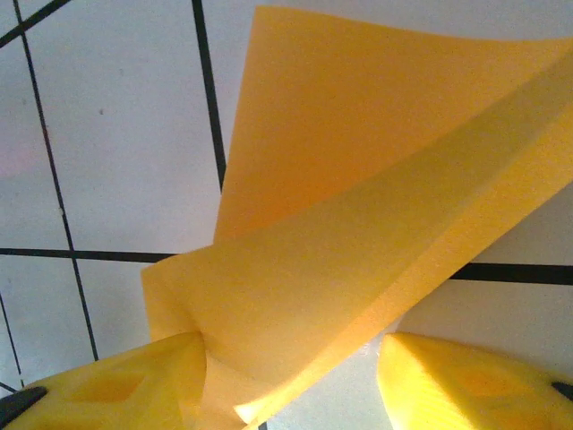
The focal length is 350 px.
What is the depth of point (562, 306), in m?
0.070
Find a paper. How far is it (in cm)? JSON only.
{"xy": [450, 129], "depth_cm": 7.2}
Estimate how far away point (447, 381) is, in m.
0.064
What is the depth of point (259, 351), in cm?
10.5
